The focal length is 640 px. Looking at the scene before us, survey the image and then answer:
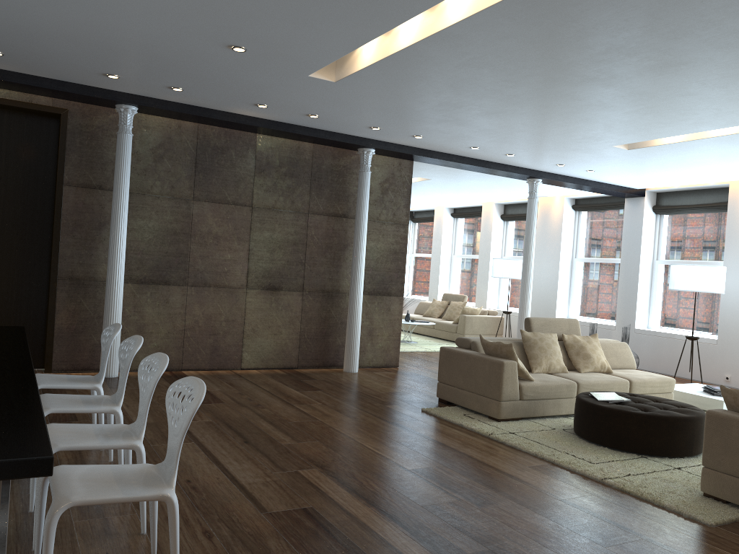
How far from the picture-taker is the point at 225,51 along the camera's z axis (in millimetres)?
5103

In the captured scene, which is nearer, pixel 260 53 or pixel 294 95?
pixel 260 53

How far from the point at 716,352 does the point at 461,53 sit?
7.10 metres

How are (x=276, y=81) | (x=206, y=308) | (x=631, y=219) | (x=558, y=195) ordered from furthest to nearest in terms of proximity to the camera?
(x=558, y=195) → (x=631, y=219) → (x=206, y=308) → (x=276, y=81)

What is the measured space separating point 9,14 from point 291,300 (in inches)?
175

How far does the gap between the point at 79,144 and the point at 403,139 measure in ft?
12.2

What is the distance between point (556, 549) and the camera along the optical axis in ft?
10.6

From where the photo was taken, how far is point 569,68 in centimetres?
493

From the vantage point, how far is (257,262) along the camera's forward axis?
25.9 ft

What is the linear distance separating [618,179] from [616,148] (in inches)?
95.0

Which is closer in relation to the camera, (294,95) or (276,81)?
(276,81)

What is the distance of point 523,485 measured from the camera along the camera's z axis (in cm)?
420

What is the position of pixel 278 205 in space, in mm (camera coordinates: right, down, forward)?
(-1139, -896, 7987)

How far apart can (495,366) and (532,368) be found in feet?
2.74

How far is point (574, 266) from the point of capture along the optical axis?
12.4m

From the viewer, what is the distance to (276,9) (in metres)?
4.17

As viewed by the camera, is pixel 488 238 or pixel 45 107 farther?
pixel 488 238

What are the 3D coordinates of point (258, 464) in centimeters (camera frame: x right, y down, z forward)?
(-74, 124, 425)

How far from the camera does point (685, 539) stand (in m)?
3.49

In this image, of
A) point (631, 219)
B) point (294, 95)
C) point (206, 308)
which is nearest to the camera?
point (294, 95)

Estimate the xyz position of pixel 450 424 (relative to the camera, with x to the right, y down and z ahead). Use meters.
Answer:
(0.73, 1.33, 5.78)

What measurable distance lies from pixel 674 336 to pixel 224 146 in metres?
7.45

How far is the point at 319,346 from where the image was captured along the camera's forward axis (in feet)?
27.4
